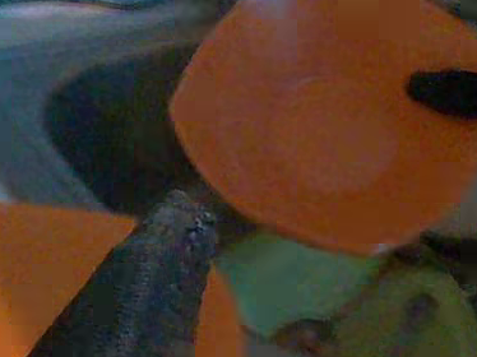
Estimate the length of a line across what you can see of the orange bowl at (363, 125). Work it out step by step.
Physical size ≈ 17.5 cm
Edge pixels: (215, 28), (465, 192)
Size in the image = √((465 - 215)² + (192 - 28)²) = 299 px
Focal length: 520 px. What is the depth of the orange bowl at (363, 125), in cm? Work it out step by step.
Depth = focal length × physical size / size in the image = 520 × 17.5 / 299 = 30.4 cm
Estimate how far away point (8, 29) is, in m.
0.398
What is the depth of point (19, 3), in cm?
41.4
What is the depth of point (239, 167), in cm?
29.9
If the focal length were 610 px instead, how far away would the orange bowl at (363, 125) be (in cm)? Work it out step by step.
Depth = focal length × physical size / size in the image = 610 × 17.5 / 299 = 35.7 cm
